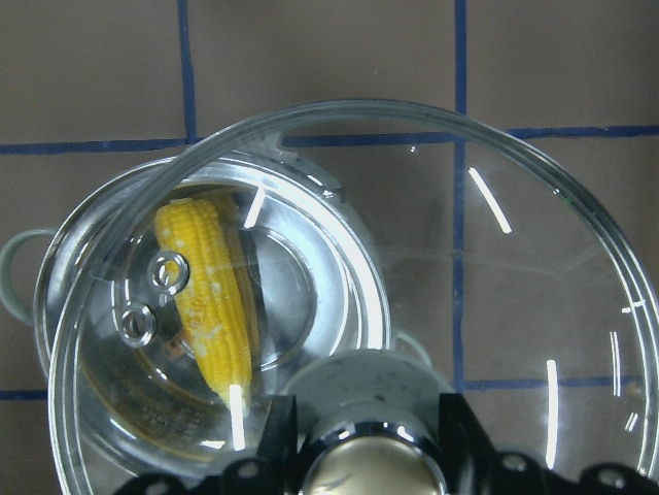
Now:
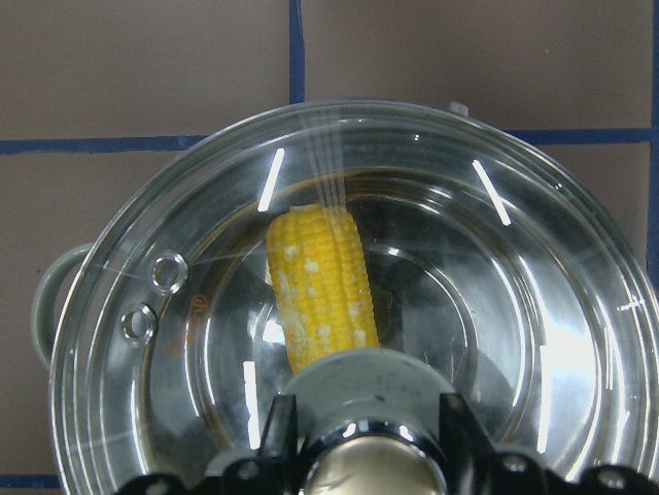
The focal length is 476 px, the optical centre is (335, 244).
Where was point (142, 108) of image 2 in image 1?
[75, 120]
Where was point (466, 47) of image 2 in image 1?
[315, 70]
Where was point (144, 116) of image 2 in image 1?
[77, 125]
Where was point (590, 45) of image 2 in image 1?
[408, 67]
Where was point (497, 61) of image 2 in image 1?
[339, 80]
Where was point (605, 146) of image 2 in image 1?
[421, 144]
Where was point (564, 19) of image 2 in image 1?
[388, 46]
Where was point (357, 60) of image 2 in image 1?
[234, 81]
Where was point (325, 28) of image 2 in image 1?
[209, 56]
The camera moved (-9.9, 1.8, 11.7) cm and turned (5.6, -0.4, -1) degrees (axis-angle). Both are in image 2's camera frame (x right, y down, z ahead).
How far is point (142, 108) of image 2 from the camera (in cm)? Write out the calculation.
In image 1: (75, 120)
Lens distortion: small
Corrected for the turn = (75, 120) rotated by (-5.6, 0.4, 1) degrees = (86, 165)
Shift in y = 165 − 108 = 57 px
Pixels from centre = 165 − 244 = -79 px
Depth = (focal length × move down − pixels from centre × move ahead) ÷ shift = (476 × 1.8 − (-79) × 11.7) ÷ 57 = (856.8 − (-924.3)) ÷ 57 = 1781.1 ÷ 57 = 31.2 cm
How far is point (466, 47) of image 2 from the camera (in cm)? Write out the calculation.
In image 1: (315, 70)
Lens distortion: small
Corrected for the turn = (315, 70) rotated by (-5.6, 0.4, 1) degrees = (321, 121)
Shift in x = 321 − 466 = -145 px
Pixels from centre = 321 − 335 = -14 px
Depth = (focal length × move right − pixels from centre × move ahead) ÷ shift = (476 × (-9.9) − (-14) × 11.7) ÷ (-145) = (-4712.4 − (-163.8)) ÷ (-145) = -4548.6 ÷ (-145) = 31.4 cm
